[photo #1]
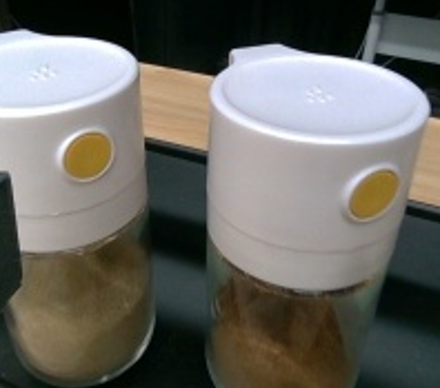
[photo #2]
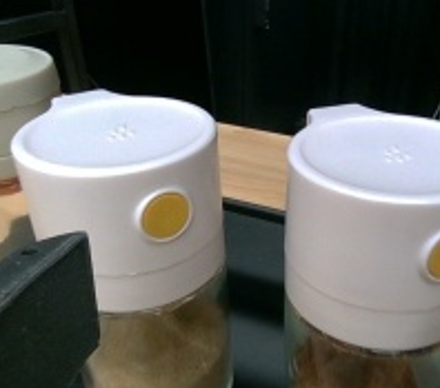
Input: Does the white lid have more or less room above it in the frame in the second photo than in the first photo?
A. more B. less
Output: A
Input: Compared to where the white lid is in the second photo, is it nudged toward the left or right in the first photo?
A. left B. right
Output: A
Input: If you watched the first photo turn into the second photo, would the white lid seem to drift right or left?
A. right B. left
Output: A
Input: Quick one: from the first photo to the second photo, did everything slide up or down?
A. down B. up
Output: A
